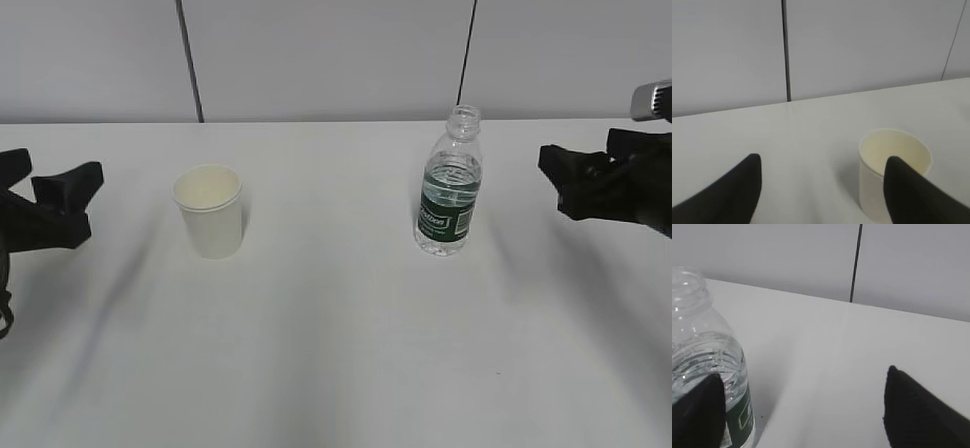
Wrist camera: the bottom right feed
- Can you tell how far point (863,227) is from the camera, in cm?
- 42.7 centimetres.
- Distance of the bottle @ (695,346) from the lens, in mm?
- 197 millimetres.
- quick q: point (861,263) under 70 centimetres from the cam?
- Yes.
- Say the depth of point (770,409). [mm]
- 318 millimetres.
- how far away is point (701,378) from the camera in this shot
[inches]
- 7.9 inches.
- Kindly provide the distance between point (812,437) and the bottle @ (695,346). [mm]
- 154 millimetres.
